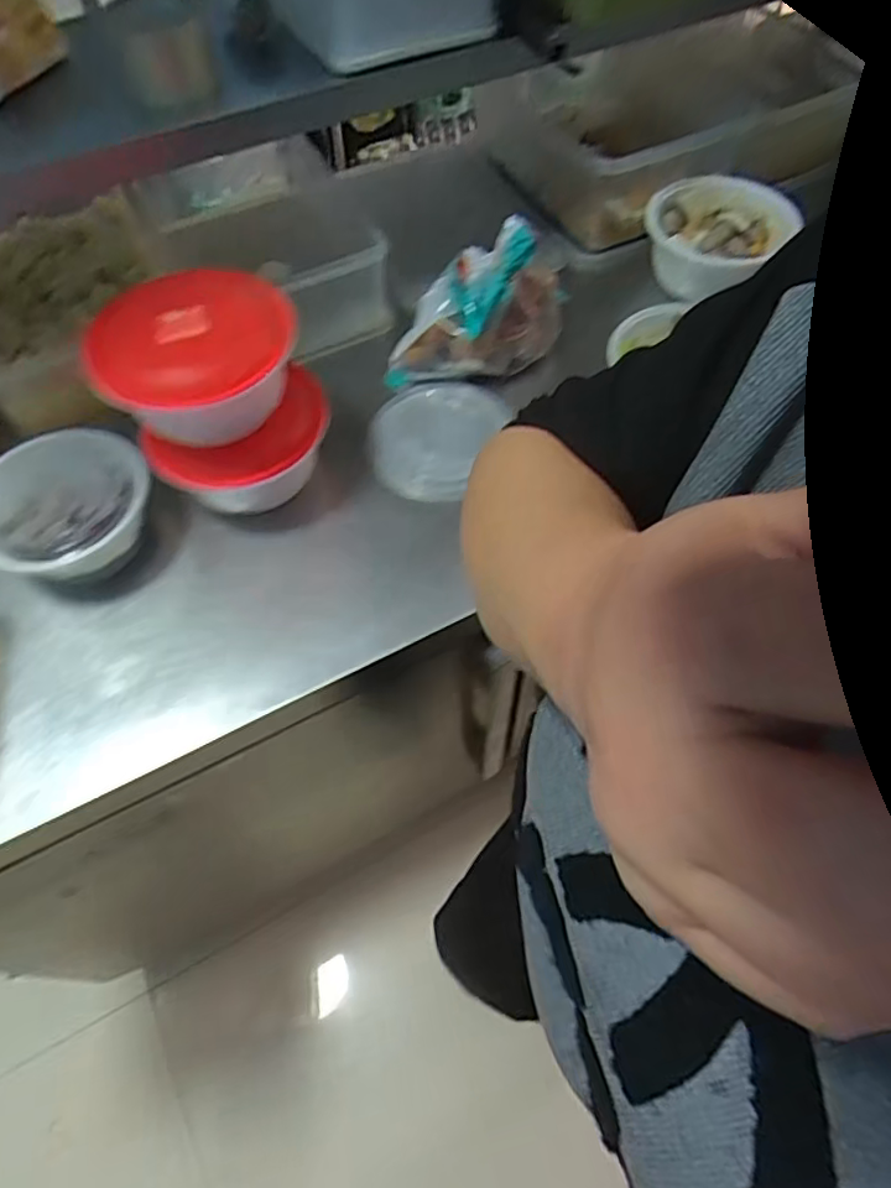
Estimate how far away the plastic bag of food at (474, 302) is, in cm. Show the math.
Edge pixels: (389, 387), (556, 267)
Actual size ≈ 22.8 cm
Size in pixels = √((556 − 389)² + (387 − 267)²) = 206 px
Focal length ≈ 710 px
Distance = focal length × actual size ÷ size in pixels = 710 × 22.8 ÷ 206 = 78.6 cm
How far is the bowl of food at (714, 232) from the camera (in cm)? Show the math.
Edge pixels: (653, 272), (795, 204)
Actual size ≈ 19.5 cm
Size in pixels = √((795 − 653)² + (272 − 204)²) = 157 px
Distance = focal length × actual size ÷ size in pixels = 710 × 19.5 ÷ 157 = 88.2 cm
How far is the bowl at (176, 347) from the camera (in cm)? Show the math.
Edge pixels: (80, 345), (295, 345)
Actual size ≈ 19.8 cm
Size in pixels = 295 − 80 = 215 px
Distance = focal length × actual size ÷ size in pixels = 710 × 19.8 ÷ 215 = 65.4 cm
